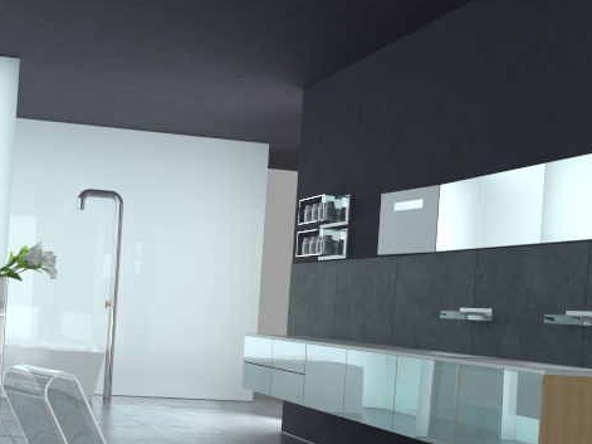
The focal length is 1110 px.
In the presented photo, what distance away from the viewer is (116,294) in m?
14.8

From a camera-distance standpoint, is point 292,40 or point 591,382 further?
point 292,40

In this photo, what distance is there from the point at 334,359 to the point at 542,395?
3.03 m

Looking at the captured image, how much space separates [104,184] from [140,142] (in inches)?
30.7

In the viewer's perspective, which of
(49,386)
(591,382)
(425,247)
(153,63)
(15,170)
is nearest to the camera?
(591,382)

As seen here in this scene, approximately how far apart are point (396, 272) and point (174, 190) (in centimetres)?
682

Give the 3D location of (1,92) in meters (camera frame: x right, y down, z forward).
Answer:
(-3.04, -1.34, 11.47)

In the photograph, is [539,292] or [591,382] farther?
[539,292]

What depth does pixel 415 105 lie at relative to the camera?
382 inches

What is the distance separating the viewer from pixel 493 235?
8.13m

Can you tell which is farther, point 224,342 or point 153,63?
point 224,342

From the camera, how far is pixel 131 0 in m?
9.27

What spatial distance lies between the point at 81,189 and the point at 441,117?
756cm

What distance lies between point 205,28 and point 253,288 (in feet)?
22.1

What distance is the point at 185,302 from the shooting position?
1588 cm

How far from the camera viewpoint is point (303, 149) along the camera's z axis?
40.6 feet

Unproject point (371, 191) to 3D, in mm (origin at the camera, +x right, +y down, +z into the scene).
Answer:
(687, -271, 10435)

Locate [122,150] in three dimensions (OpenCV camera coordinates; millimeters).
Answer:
(-2449, -1013, 15723)

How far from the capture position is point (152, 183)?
15837 millimetres

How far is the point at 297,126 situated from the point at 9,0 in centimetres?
604

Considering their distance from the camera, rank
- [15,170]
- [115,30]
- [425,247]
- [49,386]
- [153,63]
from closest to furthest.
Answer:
[49,386] < [425,247] < [115,30] < [153,63] < [15,170]

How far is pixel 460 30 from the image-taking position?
9.03 m

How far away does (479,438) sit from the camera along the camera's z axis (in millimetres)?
6570
